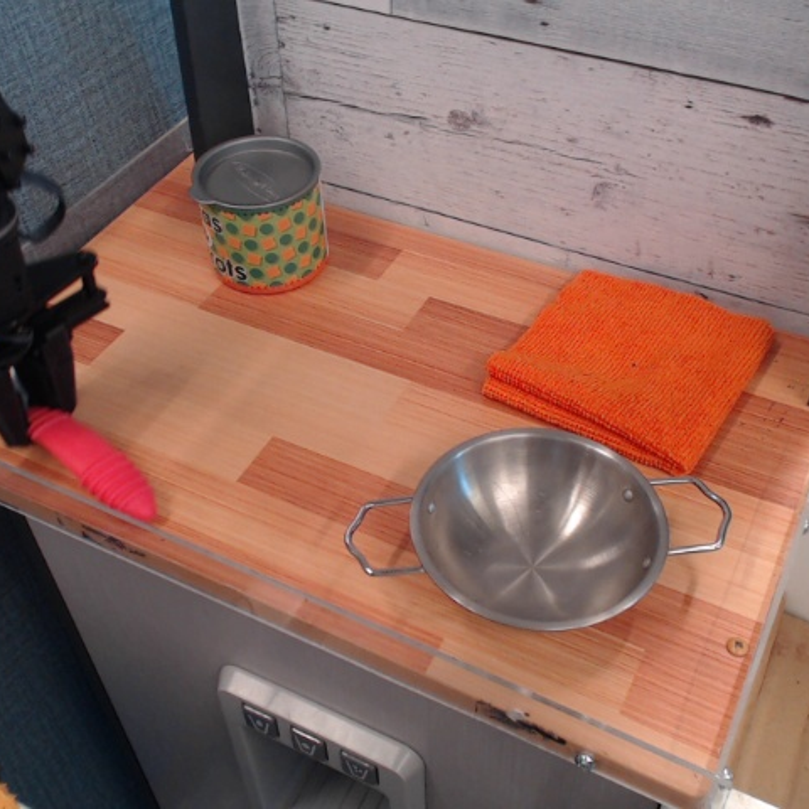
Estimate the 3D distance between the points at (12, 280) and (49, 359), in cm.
4.5
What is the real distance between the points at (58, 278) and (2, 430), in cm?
7.0
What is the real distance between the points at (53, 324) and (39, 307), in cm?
1.0
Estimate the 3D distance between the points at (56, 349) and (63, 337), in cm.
0.6
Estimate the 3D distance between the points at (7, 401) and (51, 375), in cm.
2.6
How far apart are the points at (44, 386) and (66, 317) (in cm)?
4.1
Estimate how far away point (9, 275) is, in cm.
41.3
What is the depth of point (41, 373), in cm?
46.3
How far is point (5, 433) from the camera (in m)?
0.447
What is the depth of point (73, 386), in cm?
46.7
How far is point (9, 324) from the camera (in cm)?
42.1
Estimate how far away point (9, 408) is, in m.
0.441
